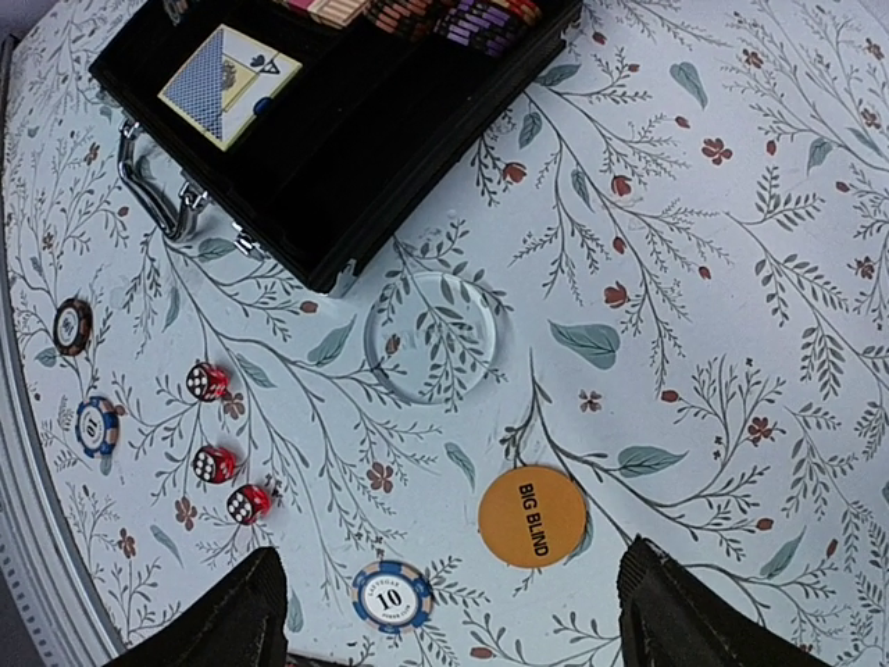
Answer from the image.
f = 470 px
Along the approach direction, how far must the gripper still advance to reach the blue-backed card deck located at [227, 84]?
A) 6.3 centimetres
B) 11.5 centimetres
C) 37.7 centimetres
D) 20.8 centimetres
-> D) 20.8 centimetres
Give the lateral move that would center the gripper on the blue-backed card deck located at [227, 84].
A) left: 12.9 centimetres
B) right: 12.9 centimetres
-> A) left: 12.9 centimetres
camera view, up or down, to get the fingers pointed at the blue-backed card deck located at [227, 84]
A) down
B) up
-> B) up
